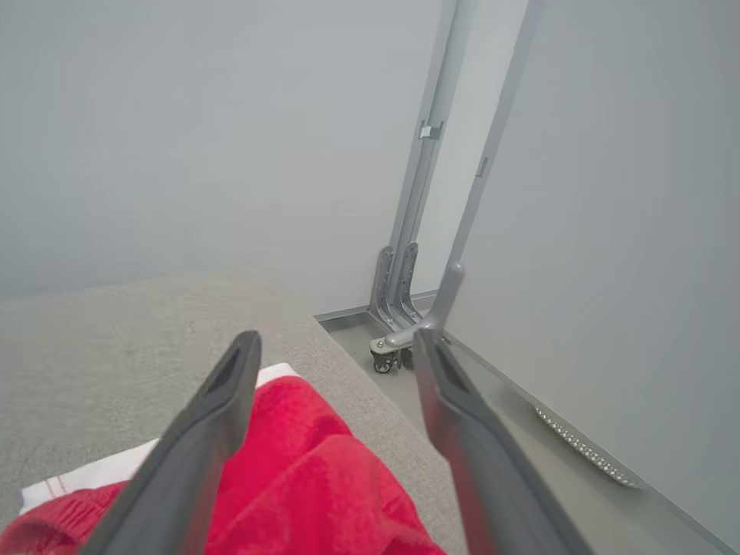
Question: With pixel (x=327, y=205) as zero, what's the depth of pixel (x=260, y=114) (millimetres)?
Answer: approx. -149 mm

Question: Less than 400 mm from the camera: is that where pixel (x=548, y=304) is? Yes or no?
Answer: no

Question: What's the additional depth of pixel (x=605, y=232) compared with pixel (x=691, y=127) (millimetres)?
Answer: approx. 95 mm

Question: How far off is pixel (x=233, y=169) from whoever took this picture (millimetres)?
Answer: approx. 616 mm

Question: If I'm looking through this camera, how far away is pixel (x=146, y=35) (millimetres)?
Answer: approx. 473 mm

